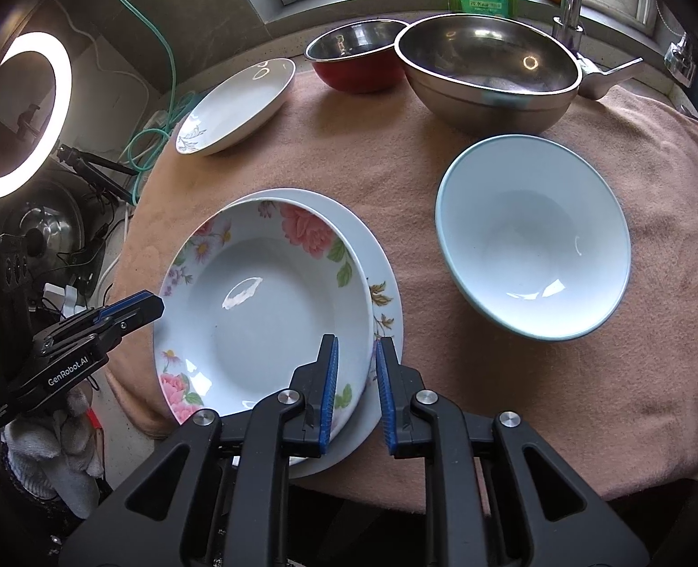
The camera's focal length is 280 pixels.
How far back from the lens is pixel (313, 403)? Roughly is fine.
0.08 m.
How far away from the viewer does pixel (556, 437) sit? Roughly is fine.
0.12 m.
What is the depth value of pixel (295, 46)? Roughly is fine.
0.35 m.
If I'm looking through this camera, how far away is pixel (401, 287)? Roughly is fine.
0.17 m.
